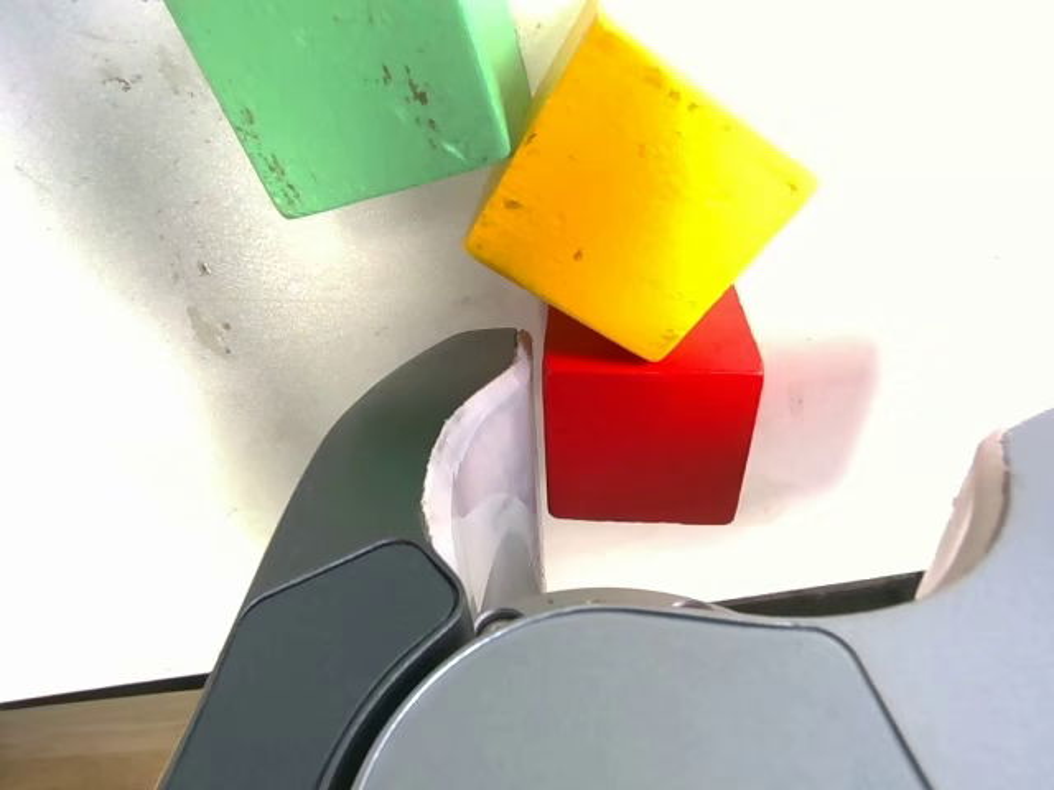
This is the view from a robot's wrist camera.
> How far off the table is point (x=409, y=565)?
around 3.6 inches
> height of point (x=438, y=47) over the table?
around 1.6 inches
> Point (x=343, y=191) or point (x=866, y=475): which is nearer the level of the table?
point (x=866, y=475)
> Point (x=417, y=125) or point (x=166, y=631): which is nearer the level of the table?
point (x=166, y=631)
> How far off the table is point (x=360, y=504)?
around 3.2 inches
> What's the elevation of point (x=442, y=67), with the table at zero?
around 1.6 inches
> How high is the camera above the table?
around 5.3 inches
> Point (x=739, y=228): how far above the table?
around 1.6 inches
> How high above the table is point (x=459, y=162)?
around 1.6 inches
